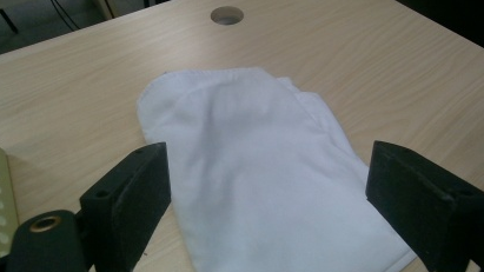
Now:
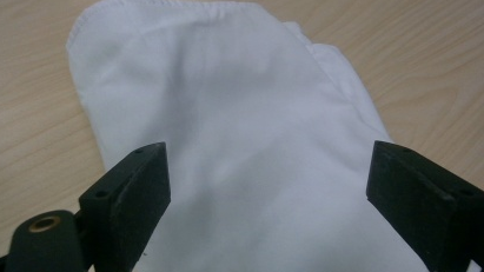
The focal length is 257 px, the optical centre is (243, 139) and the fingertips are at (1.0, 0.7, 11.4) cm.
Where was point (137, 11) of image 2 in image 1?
[184, 79]
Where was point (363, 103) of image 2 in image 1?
[336, 132]
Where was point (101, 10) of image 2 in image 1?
[163, 80]
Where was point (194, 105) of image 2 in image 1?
[220, 137]
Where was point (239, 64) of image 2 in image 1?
[249, 109]
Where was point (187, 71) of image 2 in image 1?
[216, 115]
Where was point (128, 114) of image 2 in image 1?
[178, 144]
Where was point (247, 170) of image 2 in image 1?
[255, 181]
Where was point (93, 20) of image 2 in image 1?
[157, 86]
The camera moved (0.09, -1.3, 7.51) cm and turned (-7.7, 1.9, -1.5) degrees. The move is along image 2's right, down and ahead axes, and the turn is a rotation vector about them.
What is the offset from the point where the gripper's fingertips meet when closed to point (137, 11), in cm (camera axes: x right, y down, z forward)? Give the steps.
In image 1: (184, 79)
Lens distortion: small
Corrected for the turn = (184, 79) rotated by (7.7, -1.9, 1.5) degrees = (174, 39)
Disparity in x = 174 − 137 = 37 px
Pixels from centre = 174 − 243 = -69 px
Depth = (focal length × move right − pixels from centre × move ahead) ÷ disparity = (257 × 0.09 − (-69) × 7.51) ÷ 37 = (23.13 − (-518.19)) ÷ 37 = 541.32 ÷ 37 = 14.6 cm
Right of the camera ≈ -6.1 cm
Down from the camera ≈ -7.4 cm
From the fingertips = (right, down, depth) − fingertips = (-6.1, -7.4, 14.6) − (1.0, 0.7, 11.4) = (-7.1, -8.1, 3.2) cm
Between the fingers? no
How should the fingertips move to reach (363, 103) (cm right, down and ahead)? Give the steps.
In image 1: (336, 132)
Lens distortion: small
Corrected for the turn = (336, 132) rotated by (7.7, -1.9, 1.5) degrees = (328, 100)
Disparity in x = 328 − 363 = -35 px
Pixels from centre = 328 − 243 = 85 px
Depth = (focal length × move right − pixels from centre × move ahead) ÷ disparity = (257 × 0.09 − 85 × 7.51) ÷ (-35) = (23.13 − 638.35) ÷ (-35) = -615.22 ÷ (-35) = 17.6 cm
Right of the camera = (x − centre x) × depth ÷ focal length = (363 − 243) × 17.6 ÷ 257 = 8.2 cm
Down from the camera = (y − centre y) × depth ÷ focal length = (103 − 139) × 17.6 ÷ 257 = -2.5 cm
From the fingertips = (right, down, depth) − fingertips = (8.2, -2.5, 17.6) − (1.0, 0.7, 11.4) = (7.2, -3.2, 6.2) cm
Between the fingers? no
